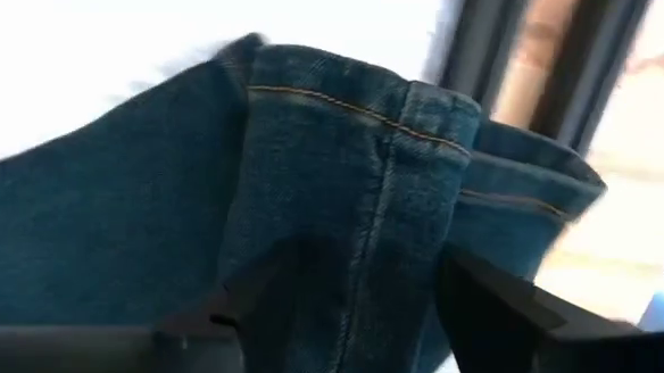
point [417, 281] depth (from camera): 105mm
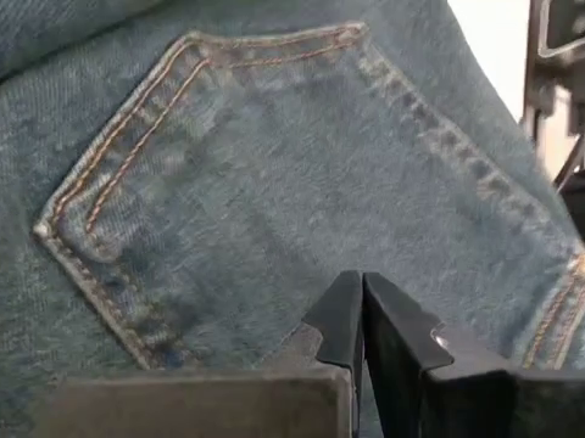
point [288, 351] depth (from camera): 64mm
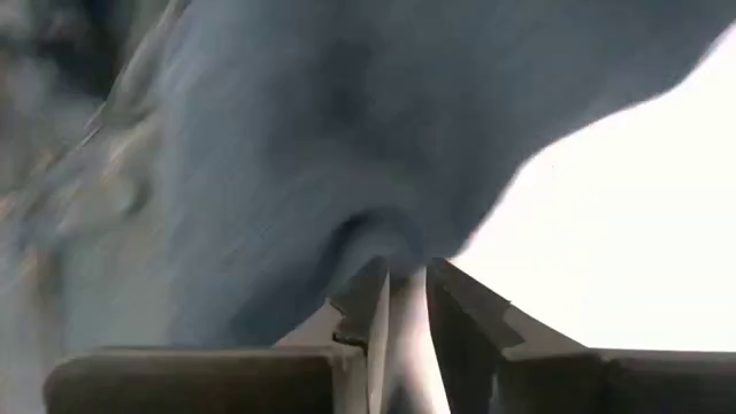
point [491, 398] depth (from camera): 60mm
